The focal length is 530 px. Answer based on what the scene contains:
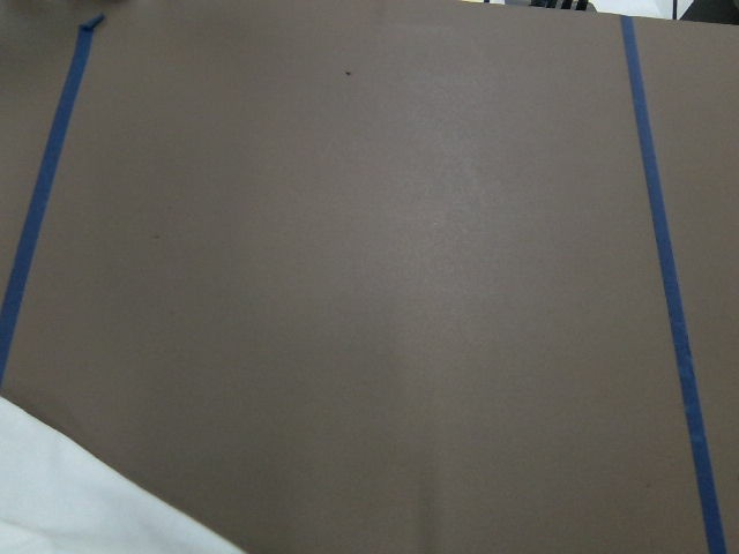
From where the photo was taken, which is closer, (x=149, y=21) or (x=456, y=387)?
(x=456, y=387)

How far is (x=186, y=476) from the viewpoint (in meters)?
0.280

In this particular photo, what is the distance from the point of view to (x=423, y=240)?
339 mm

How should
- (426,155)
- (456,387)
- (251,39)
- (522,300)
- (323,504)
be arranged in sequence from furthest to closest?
(251,39) → (426,155) → (522,300) → (456,387) → (323,504)

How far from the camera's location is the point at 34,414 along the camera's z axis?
28.5cm

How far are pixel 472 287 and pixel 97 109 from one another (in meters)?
0.274

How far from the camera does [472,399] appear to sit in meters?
0.305

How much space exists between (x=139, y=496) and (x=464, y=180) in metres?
0.267

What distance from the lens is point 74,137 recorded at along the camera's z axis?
1.135 ft

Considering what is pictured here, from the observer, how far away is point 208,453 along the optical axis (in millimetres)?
284

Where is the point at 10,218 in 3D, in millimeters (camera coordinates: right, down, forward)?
(-219, -34, 323)

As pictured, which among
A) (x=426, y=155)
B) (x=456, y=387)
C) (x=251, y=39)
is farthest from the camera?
(x=251, y=39)

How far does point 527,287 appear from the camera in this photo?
1.093ft

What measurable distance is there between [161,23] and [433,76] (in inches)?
7.89

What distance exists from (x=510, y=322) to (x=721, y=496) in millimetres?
149

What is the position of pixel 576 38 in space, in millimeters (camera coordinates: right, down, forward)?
(158, -182, 410)

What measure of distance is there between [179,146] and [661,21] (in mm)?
383

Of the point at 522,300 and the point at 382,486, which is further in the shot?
the point at 522,300

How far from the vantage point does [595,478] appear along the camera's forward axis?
0.295m

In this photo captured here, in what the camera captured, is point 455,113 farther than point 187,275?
Yes

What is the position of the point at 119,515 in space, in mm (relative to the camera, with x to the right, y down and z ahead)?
(-127, 121, 269)

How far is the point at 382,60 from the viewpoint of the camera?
0.388 metres
